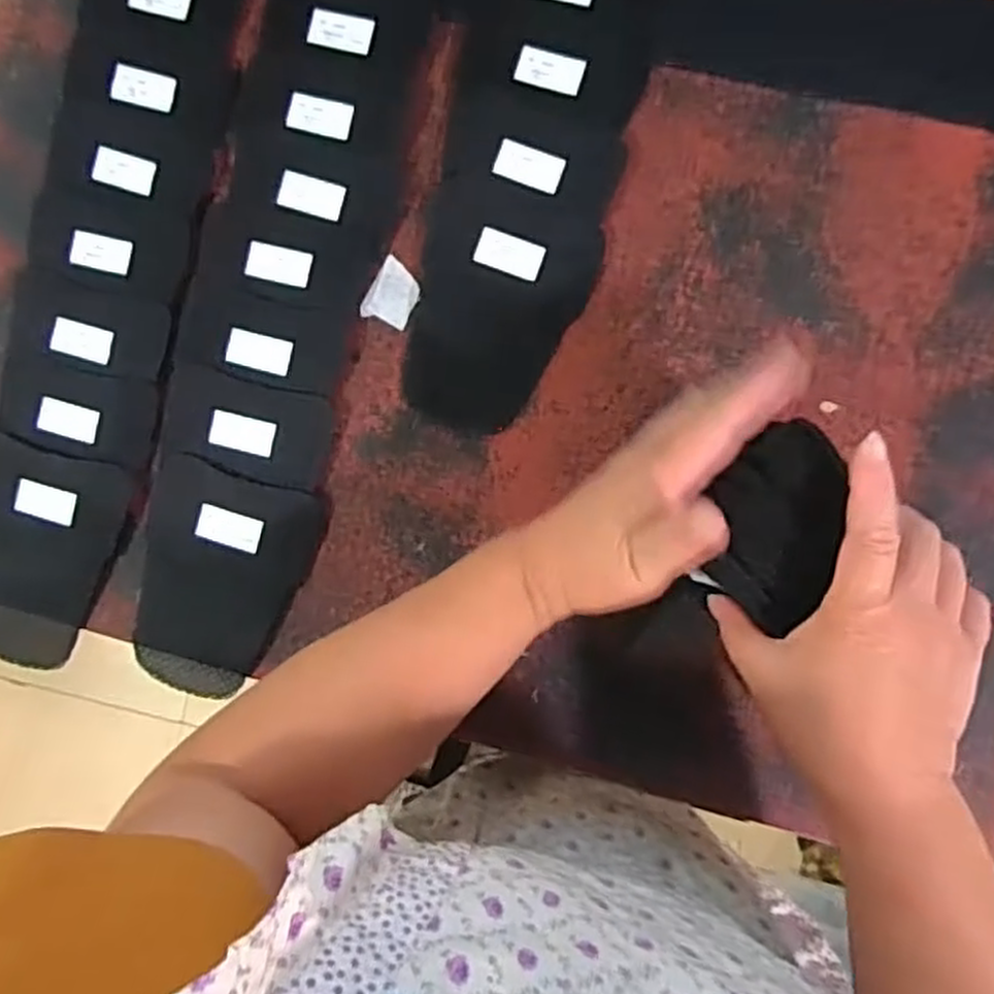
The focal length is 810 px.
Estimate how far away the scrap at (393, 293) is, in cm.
49.7
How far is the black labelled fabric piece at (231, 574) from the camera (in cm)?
49.8
